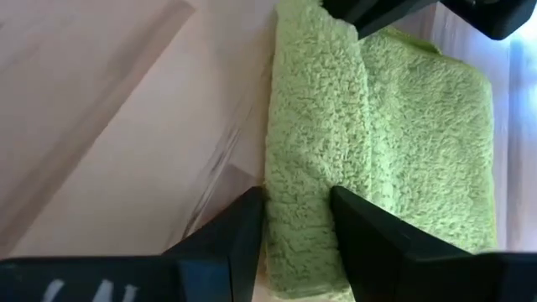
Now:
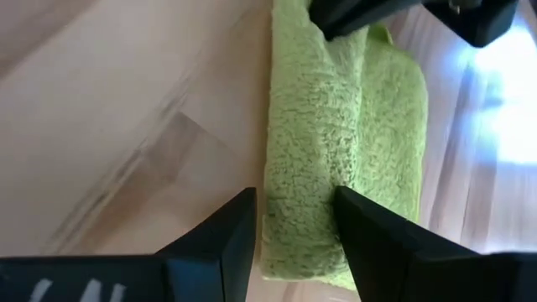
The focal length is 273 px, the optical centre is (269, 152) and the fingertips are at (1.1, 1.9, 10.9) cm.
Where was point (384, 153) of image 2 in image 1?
[451, 165]
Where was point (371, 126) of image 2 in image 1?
[433, 138]
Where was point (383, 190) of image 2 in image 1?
[457, 204]
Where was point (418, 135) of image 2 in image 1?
[485, 142]
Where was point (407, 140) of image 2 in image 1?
[474, 149]
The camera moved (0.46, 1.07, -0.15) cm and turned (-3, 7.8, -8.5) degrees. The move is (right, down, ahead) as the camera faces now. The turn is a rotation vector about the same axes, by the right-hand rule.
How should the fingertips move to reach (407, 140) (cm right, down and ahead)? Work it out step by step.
Match in image 1: (474, 149)
Lens distortion: small
Without the rotation = (474, 149) rotated by (3, -7.8, 8.5) degrees = (420, 161)
Parallax in y = 161 - 140 = 21 px
Pixels from centre = 161 - 152 = 9 px
Depth = (focal length × move down - pixels from centre × move ahead) / parallax = (273 × 1.07 - 9 × (-0.15)) / 21 = (292.11 - (-1.35)) / 21 = 293.46 / 21 = 14.0 cm
Right of the camera = (x - centre x) × depth / focal length = (407 - 269) × 14.0 / 273 = 7.1 cm
Down from the camera = (y - centre y) × depth / focal length = (140 - 152) × 14.0 / 273 = -0.6 cm
From the fingertips = (right, down, depth) - fingertips = (7.1, -0.6, 14.0) - (1.1, 1.9, 10.9) = (6.0, -2.5, 3.1) cm
Is that point where the fingertips would close? no
